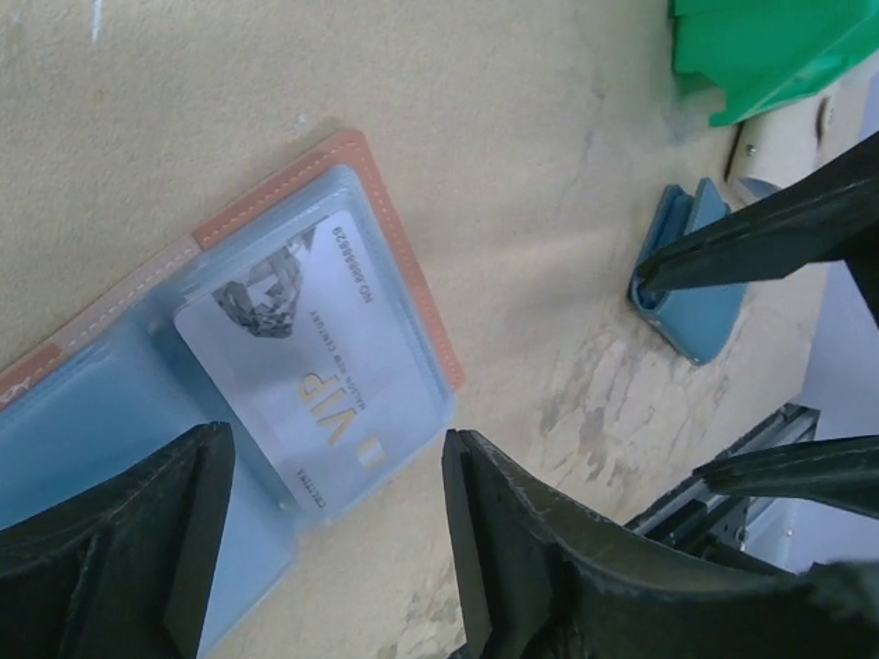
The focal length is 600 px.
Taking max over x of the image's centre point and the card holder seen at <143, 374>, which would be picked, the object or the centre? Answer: The centre
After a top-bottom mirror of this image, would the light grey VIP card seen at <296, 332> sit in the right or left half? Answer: Left
